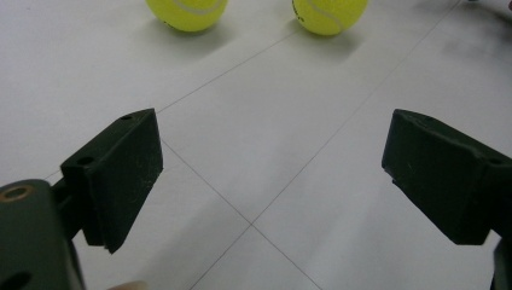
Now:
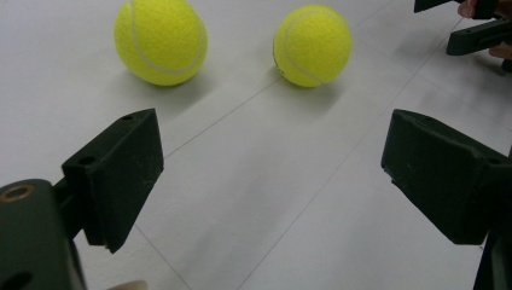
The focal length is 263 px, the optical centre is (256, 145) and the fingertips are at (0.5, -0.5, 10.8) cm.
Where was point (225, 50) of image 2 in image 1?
[244, 5]
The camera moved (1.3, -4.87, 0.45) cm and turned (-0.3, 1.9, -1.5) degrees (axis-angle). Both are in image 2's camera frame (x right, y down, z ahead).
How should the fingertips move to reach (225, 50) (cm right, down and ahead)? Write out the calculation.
In image 1: (244, 5)
Lens distortion: small
Corrected for the turn = (244, 5) rotated by (0.3, -1.9, 1.5) degrees = (239, 3)
Disparity in y = 3 - 50 = -47 px
Pixels from centre = 3 - 145 = -142 px
Depth = (focal length · move down - pixels from centre · move ahead) / disparity = (263 · (-4.87) - (-142) · 0.45) / (-47) = (-1280.81 - (-63.9)) / (-47) = -1216.91 / (-47) = 25.9 cm
Right of the camera = (x - centre x) · depth / focal length = (225 - 256) · 25.9 / 263 = -3.1 cm
Down from the camera = (y - centre y) · depth / focal length = (50 - 145) · 25.9 / 263 = -9.4 cm
Offset = (right, down, depth) - fingertips = (-3.1, -9.4, 25.9) - (0.5, -0.5, 10.8) = (-3.6, -8.9, 15.1) cm
If I closed now, would that point be between the fingertips? no
